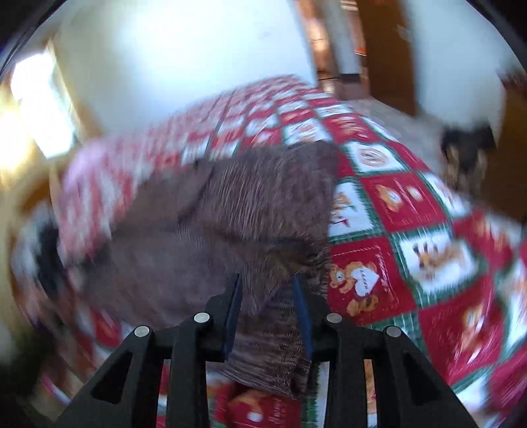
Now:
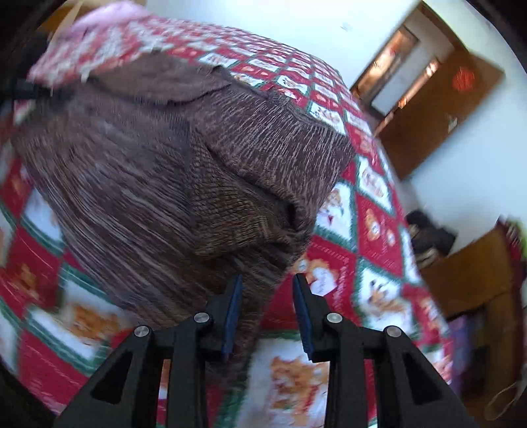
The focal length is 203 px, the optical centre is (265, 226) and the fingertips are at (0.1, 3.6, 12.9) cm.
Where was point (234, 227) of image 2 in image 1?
[264, 282]
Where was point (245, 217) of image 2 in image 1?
[269, 270]
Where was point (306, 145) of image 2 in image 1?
[295, 175]
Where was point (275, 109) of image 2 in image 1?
[257, 163]
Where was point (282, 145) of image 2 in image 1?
[276, 191]
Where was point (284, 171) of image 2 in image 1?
[287, 212]
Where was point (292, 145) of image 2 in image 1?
[285, 184]
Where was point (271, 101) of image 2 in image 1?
[250, 158]
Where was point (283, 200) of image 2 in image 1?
[294, 239]
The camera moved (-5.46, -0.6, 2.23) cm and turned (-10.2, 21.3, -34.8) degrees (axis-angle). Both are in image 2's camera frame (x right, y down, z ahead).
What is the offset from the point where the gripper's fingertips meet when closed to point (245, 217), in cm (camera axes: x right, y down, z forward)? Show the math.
Match in image 1: (269, 270)
Lens distortion: small
With the camera's turn undone = (269, 270) rotated by (10.2, -21.3, 34.8) degrees = (179, 208)
Disparity in x = 179 - 245 = -66 px
Pixels from centre = 179 - 265 = -86 px
Depth = (focal length * move right - pixels from centre * move ahead) / disparity = (203 * (-5.46) - (-86) * 2.23) / (-66) = (-1108.38 - (-191.78)) / (-66) = -916.6 / (-66) = 13.9 cm
Right of the camera = (x - centre x) * depth / focal length = (245 - 265) * 13.9 / 203 = -1.4 cm
Down from the camera = (y - centre y) * depth / focal length = (217 - 226) * 13.9 / 203 = -0.6 cm
Offset = (right, down, depth) - fingertips = (-1.4, -0.6, 13.9) - (0.1, 3.6, 12.9) = (-1.5, -4.2, 1.0) cm
Would closing now pinch that exact spot? no
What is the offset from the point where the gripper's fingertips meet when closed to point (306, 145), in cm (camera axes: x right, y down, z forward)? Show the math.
Match in image 1: (295, 175)
Lens distortion: small
With the camera's turn undone = (295, 175) rotated by (10.2, -21.3, 34.8) degrees = (259, 142)
Disparity in x = 259 - 306 = -47 px
Pixels from centre = 259 - 265 = -6 px
Depth = (focal length * move right - pixels from centre * move ahead) / disparity = (203 * (-5.46) - (-6) * 2.23) / (-47) = (-1108.38 - (-13.38)) / (-47) = -1095 / (-47) = 23.3 cm
Right of the camera ≈ 5.1 cm
Down from the camera ≈ -10.1 cm
Offset = (right, down, depth) - fingertips = (5.1, -10.1, 23.3) - (0.1, 3.6, 12.9) = (5.0, -13.7, 10.4) cm
Would closing now pinch that exact spot? no
